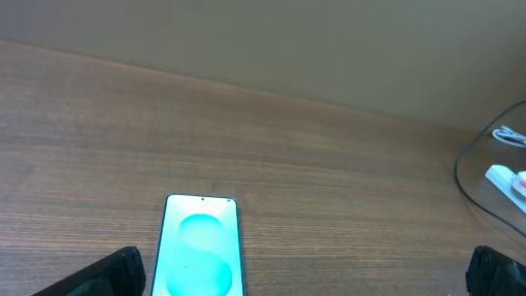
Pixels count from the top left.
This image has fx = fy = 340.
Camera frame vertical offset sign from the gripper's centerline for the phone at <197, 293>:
down
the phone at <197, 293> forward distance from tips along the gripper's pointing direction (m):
0.106
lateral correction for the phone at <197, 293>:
left
